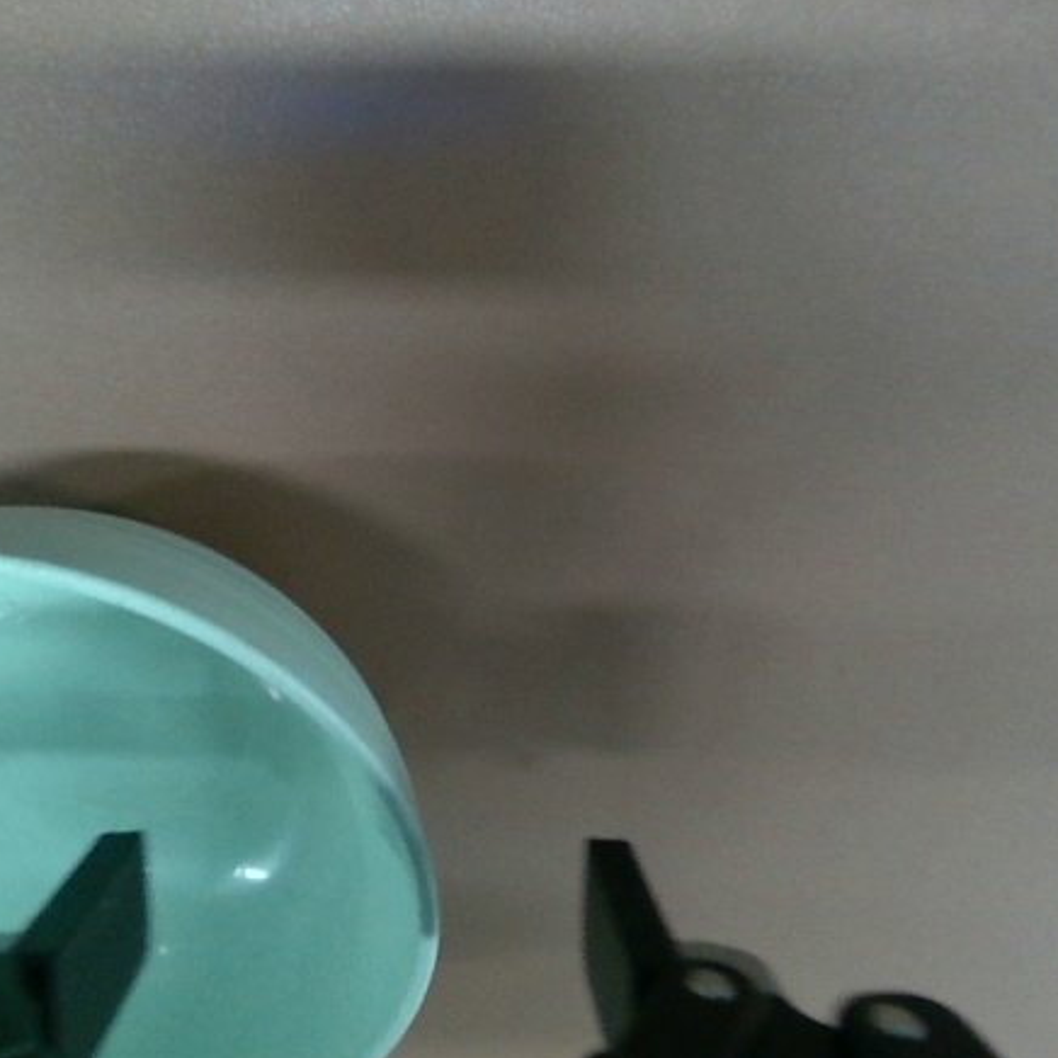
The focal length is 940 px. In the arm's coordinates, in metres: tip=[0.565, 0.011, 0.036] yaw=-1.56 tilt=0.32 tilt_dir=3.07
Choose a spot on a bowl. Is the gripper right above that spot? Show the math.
Bowl: at (15, 797)
Going straight down, the gripper lands at: (373, 854)
Error right in the picture ≈ -0.075 m
Error up in the picture ≈ -0.005 m, after correcting for the viewing angle (in raw pixels, the point is above the landing spot)
Picture right, in the arm's axes = (cos(yaw), sin(yaw)) = (cos(-1.56), sin(-1.56)) = (0.011, -1.000)
Picture up, in the arm's axes = (-sin(yaw), cos(yaw)) = (1.000, 0.011)
Move = error right × picture right + error up × picture up = -0.075 × (0.011, -1.000) + (-0.005) × (1.000, 0.011) = (-0.006, 0.075) m
New position = tip + move = (0.565, 0.011) + (-0.006, 0.075) = (0.559, 0.086) m
Distance to move = √((-0.006)² + 0.075²) = 0.075 m
Lined up (within 0.02 m)? 0.075 ≥ 0.02, so no
